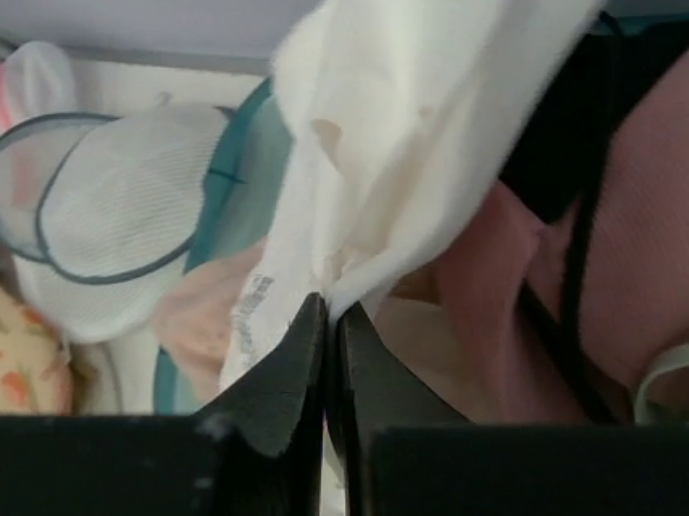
Input: Estimate depth: the point at pixel (470, 58). (Unit: centimetres) Reply in plain English.
Output: The point at pixel (470, 58) appears at a camera distance of 12.9 cm.
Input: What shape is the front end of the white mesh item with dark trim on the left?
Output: Round
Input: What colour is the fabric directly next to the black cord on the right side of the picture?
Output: Pink
Input: What depth does the camera see pixel (441, 124) at, in centimetres? Reply in plain English.
Output: The camera sees pixel (441, 124) at a depth of 13.4 cm.
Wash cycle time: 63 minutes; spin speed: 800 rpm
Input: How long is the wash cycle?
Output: The wash cycle is 63 minutes long.
Input: For this image, determine the depth of pixel (23, 355). (Unit: centimetres) Reply in plain English.
Output: Looking through the camera, pixel (23, 355) is about 43.6 cm away.
Input: Which of the two, pixel (278, 45) or pixel (512, 50), is further from the camera? Reply in plain English.
Output: Checking pixel (278, 45) against pixel (512, 50), the farther from the camera turns out to be pixel (278, 45).
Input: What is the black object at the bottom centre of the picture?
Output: A robot gripper
